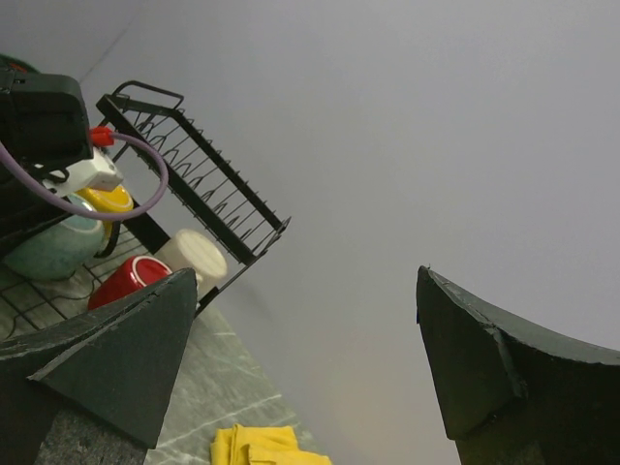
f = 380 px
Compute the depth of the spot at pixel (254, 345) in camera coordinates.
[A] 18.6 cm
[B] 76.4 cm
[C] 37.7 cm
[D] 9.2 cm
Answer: B
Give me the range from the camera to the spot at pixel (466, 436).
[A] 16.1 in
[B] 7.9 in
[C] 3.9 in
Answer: C
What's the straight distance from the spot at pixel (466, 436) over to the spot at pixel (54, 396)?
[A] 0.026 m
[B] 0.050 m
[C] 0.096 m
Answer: C
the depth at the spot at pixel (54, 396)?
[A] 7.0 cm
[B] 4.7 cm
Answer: A
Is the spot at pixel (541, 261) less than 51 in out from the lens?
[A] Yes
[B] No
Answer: A
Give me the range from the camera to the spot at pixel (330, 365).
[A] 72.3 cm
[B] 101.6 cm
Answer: A
